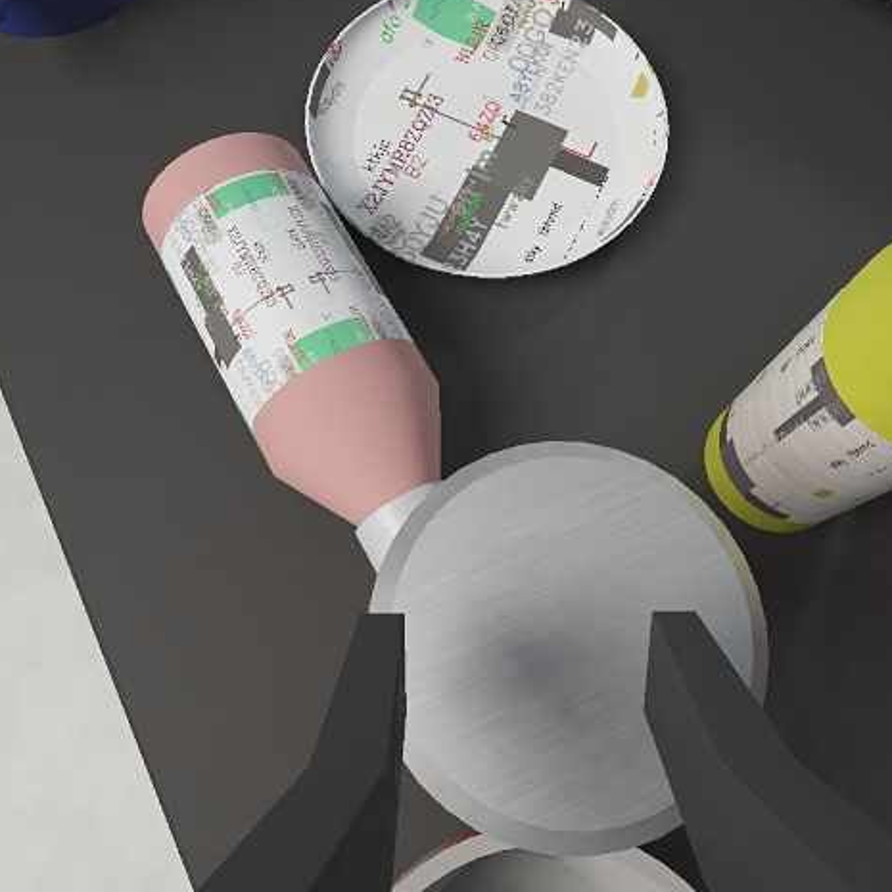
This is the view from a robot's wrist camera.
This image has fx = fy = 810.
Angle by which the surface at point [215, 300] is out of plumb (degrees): 47°
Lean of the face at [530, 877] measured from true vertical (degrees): 90°
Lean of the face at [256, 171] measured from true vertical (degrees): 70°
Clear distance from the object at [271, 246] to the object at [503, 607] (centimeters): 0.6 centimeters
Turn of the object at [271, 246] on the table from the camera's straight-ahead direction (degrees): 30°
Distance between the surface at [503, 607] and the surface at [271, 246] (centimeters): 13.8 centimeters
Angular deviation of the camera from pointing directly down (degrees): 17°
